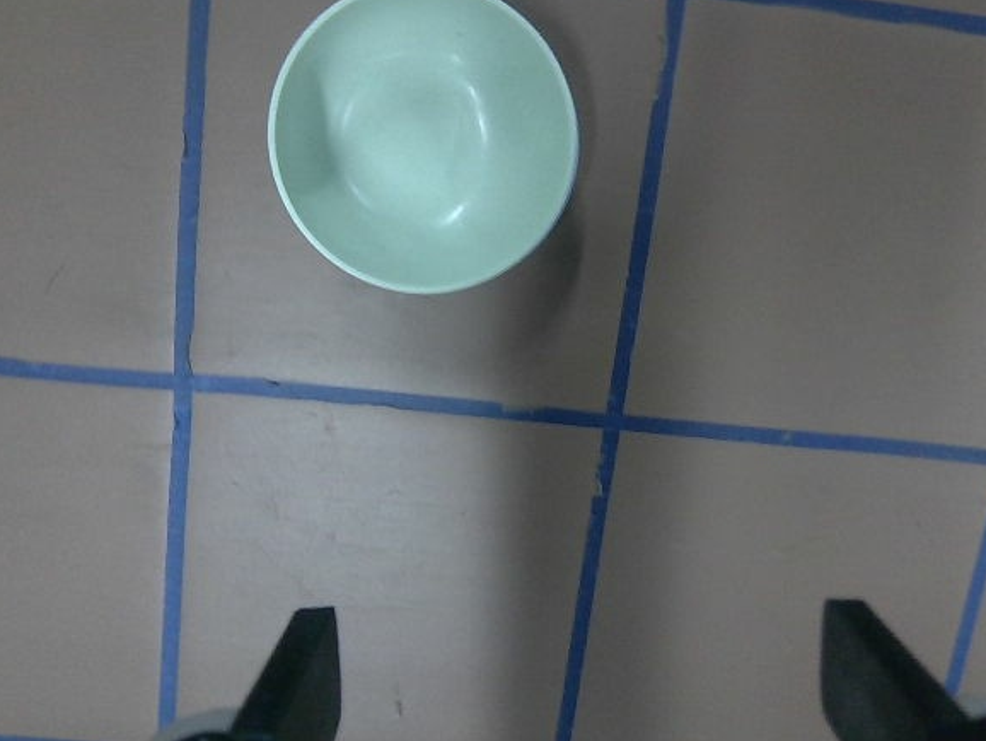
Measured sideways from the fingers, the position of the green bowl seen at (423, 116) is six centimetres to the left.
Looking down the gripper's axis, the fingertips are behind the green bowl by twenty-six centimetres.
